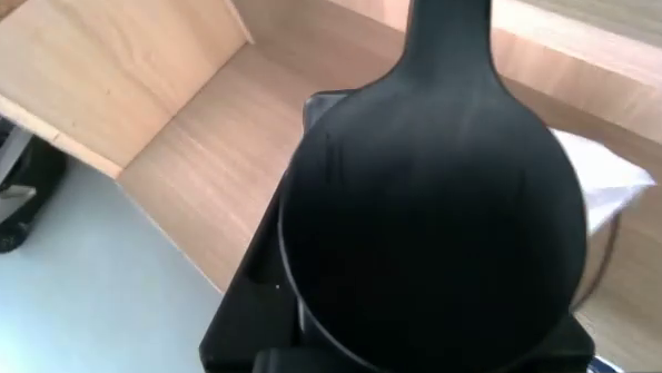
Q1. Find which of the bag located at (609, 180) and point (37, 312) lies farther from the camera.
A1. Looks like point (37, 312).

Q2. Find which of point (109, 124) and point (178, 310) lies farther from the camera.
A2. Looks like point (178, 310).

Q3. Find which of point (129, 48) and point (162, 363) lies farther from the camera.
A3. Looks like point (162, 363).

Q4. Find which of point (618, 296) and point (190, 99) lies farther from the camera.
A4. Looks like point (190, 99).

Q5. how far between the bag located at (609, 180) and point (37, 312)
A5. About 1.731 m.

